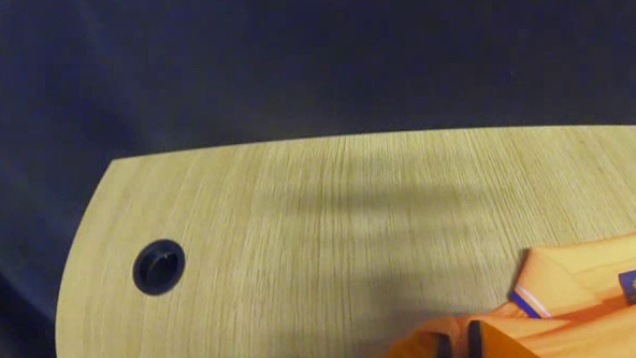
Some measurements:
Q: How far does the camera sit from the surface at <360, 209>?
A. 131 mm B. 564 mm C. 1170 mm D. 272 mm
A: D
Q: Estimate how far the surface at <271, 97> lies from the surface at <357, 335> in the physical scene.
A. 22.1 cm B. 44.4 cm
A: A
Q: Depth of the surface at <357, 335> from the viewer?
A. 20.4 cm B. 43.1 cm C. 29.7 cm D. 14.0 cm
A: A
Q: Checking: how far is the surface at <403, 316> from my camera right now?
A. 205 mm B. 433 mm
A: A
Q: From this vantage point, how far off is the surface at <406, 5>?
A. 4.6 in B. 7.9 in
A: B
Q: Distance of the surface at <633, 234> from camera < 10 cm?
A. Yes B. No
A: B
